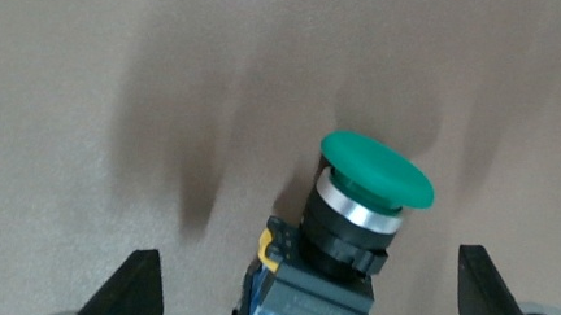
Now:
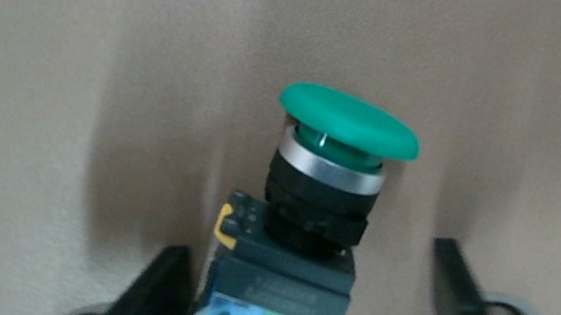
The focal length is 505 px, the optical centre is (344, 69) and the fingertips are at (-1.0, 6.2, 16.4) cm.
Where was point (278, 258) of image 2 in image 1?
[311, 282]
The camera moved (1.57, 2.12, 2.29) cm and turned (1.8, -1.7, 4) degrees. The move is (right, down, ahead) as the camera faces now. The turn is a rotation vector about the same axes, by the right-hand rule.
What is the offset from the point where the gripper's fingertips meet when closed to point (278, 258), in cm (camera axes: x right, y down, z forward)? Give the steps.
Same point in image 1: (311, 282)
Lens distortion: small
Without the rotation = (311, 282) rotated by (-1.8, 1.7, -4) degrees = (341, 302)
Shift in x = 341 - 278 = 63 px
Pixels from centre = 341 - 344 = -3 px
Depth = (focal length · move right - pixels from centre · move ahead) / shift = (505 · 1.57 - (-3) · 2.29) / 63 = (792.85 - (-6.87)) / 63 = 799.72 / 63 = 12.7 cm
Right of the camera = (x - centre x) · depth / focal length = (278 - 344) · 12.7 / 505 = -1.7 cm
Down from the camera = (y - centre y) · depth / focal length = (258 - 69) · 12.7 / 505 = 4.8 cm
From the fingertips = (right, down, depth) - fingertips = (-1.7, 4.8, 12.7) - (-1.0, 6.2, 16.4) = (-0.7, -1.4, -3.7) cm
Between the fingers? maybe
